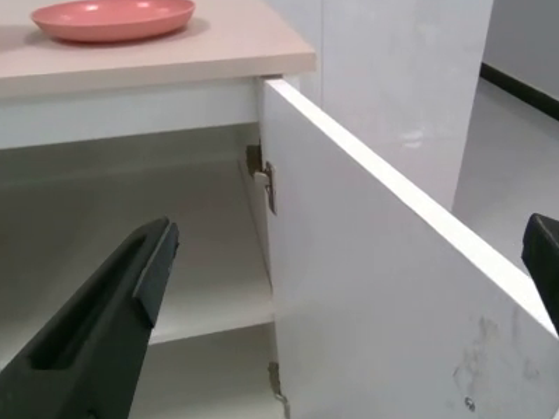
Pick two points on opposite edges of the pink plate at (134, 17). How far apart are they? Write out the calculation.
True size ≈ 14.8 cm
Edge pixels: (37, 24), (191, 14)
Size in the image = √((191 - 37)² + (24 - 14)²) = 154 px
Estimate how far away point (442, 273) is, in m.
0.240
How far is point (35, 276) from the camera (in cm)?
69.5
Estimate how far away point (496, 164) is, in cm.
164.0
